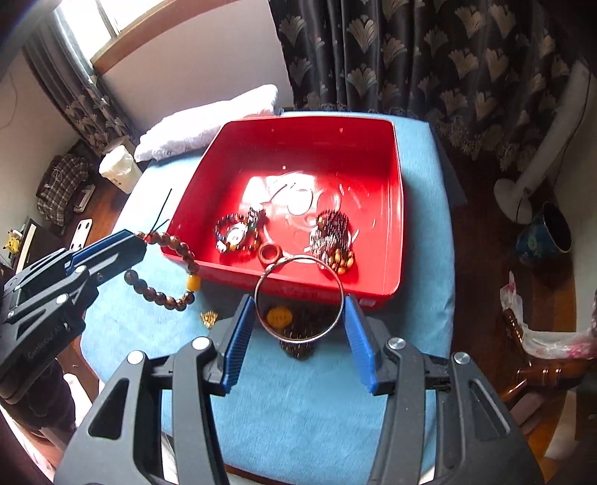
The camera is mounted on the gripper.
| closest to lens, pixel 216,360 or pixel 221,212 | Pixel 216,360. |
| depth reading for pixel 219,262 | 281 millimetres. |
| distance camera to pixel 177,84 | 927 millimetres. |
